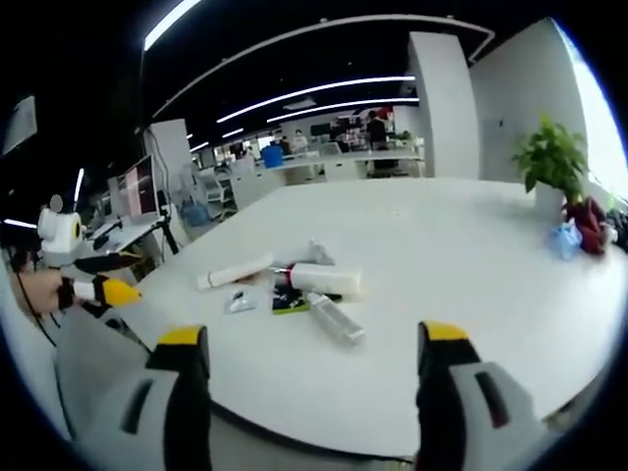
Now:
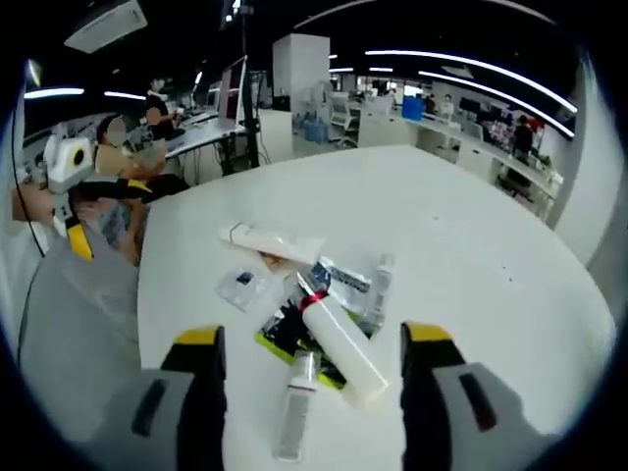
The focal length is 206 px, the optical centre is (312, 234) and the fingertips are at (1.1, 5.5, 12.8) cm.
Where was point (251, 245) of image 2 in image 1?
[228, 279]
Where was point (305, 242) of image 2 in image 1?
[262, 258]
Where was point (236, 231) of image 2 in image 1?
[213, 274]
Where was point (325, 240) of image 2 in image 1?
[271, 256]
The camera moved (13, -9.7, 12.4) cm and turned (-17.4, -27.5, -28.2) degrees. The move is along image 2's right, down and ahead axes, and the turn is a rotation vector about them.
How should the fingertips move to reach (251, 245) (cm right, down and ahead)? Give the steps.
In image 1: (228, 279)
Lens distortion: too large to triangulate
Depth: about 32.1 cm
Right of the camera: about -9.7 cm
Down from the camera: about 1.8 cm
From the fingertips = (right, down, depth) - fingertips = (-9.7, 1.8, 32.1) - (1.1, 5.5, 12.8) = (-10.8, -3.7, 19.3) cm
Would the fingertips close on that exact spot? no
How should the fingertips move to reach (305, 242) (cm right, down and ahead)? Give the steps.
In image 1: (262, 258)
Lens distortion: small
Without the rotation = (262, 258) rotated by (17.4, 27.5, 28.2) degrees = (370, 194)
Parallax in x = 370 - 305 = 65 px
Pixels from centre = 370 - 312 = 58 px
Depth = (focal length * move right - pixels from centre * move ahead) / parallax = (206 * 13 - 58 * 12.4) / 65 = (2678 - 719.2) / 65 = 1958.8 / 65 = 30.1 cm
Right of the camera = (x - centre x) * depth / focal length = (305 - 312) * 30.1 / 206 = -1.0 cm
Down from the camera = (y - centre y) * depth / focal length = (242 - 234) * 30.1 / 206 = 1.2 cm
From the fingertips = (right, down, depth) - fingertips = (-1.0, 1.2, 30.1) - (1.1, 5.5, 12.8) = (-2.1, -4.3, 17.3) cm
Would the fingertips close on that exact spot? no
